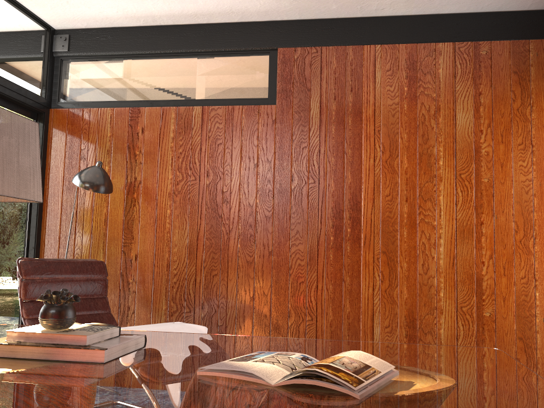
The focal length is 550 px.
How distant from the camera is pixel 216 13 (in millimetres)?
3774

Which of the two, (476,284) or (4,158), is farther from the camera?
(476,284)

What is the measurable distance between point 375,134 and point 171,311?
1.83 metres

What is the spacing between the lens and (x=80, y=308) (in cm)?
333

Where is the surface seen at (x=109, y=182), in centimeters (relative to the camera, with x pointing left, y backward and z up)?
(105, -356, 14)

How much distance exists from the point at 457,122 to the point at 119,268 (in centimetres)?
250

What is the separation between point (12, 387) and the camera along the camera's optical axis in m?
1.20

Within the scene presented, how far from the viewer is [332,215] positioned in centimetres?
365

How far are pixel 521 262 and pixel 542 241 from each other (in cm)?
19

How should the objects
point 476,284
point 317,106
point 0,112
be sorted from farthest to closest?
point 317,106, point 476,284, point 0,112

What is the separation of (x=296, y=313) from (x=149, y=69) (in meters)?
2.04

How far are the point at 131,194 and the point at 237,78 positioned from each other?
3.65 ft

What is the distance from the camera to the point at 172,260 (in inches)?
150

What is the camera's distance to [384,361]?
4.68 feet

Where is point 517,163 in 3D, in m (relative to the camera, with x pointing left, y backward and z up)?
(-1.57, -3.48, 0.26)

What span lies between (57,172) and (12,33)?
0.98 meters

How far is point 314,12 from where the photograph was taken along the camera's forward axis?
12.1 ft

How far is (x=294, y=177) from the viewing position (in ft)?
12.2

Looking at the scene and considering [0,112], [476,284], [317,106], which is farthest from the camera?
[317,106]

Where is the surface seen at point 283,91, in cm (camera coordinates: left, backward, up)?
(-8, -379, 78)

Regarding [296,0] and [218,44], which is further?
[218,44]

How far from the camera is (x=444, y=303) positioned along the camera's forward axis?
11.4 feet

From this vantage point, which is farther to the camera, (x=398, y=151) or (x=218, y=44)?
(x=218, y=44)
